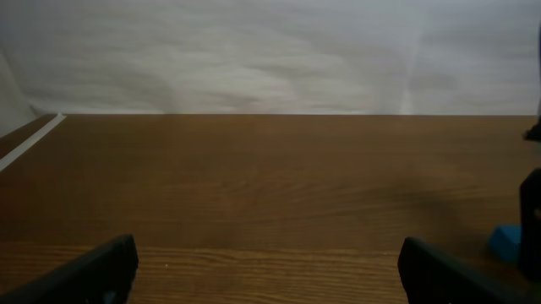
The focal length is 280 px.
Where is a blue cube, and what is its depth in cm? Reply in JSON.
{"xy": [507, 239], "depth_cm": 28.3}
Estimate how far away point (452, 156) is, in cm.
46.7
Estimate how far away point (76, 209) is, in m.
0.371
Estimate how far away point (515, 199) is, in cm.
36.9
